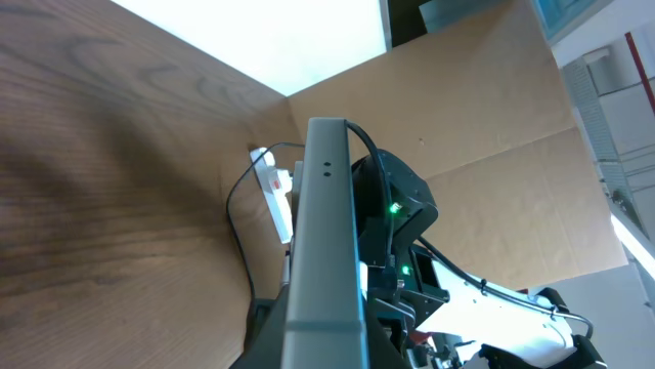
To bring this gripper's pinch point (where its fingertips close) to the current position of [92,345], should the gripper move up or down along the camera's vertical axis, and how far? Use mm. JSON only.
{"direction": "down", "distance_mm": 101}

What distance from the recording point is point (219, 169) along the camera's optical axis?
1.872ft

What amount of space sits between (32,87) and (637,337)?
4005mm

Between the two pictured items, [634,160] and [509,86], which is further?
[634,160]

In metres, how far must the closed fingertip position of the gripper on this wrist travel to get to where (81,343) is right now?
0.28

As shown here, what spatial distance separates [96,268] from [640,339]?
392.6 centimetres

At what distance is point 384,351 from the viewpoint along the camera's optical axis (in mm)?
60

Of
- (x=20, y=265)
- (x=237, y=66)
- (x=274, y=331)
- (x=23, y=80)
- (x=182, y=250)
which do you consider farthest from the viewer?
(x=237, y=66)

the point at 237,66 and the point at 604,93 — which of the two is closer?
the point at 237,66

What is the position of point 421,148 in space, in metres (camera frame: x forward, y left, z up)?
(1.031, -0.281, 0.115)

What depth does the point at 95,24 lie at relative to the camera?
1.330ft

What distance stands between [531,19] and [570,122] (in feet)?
1.02

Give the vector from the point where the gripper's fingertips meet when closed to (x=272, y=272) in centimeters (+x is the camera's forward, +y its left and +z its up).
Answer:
(52.9, 10.7, -12.9)

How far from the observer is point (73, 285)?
277mm

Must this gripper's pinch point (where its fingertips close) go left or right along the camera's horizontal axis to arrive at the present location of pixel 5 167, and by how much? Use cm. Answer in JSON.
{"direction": "left", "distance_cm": 25.5}

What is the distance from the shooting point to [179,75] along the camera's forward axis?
55.2 centimetres

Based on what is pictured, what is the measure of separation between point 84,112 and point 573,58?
10.929ft

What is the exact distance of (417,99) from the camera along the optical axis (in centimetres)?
102.9

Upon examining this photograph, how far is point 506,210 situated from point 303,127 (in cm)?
68.7

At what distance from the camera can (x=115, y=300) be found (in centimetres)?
30.8

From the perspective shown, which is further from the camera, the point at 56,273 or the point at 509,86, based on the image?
the point at 509,86

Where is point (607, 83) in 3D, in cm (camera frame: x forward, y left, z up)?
(282.8, -238.2, 87.3)

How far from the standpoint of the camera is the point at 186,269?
1.354 feet

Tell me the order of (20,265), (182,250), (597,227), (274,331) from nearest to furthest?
(274,331), (20,265), (182,250), (597,227)

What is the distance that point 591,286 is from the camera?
2.85 m

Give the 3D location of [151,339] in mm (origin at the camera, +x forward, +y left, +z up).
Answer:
(331, 179, -155)

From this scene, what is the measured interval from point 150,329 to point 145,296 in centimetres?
3.3
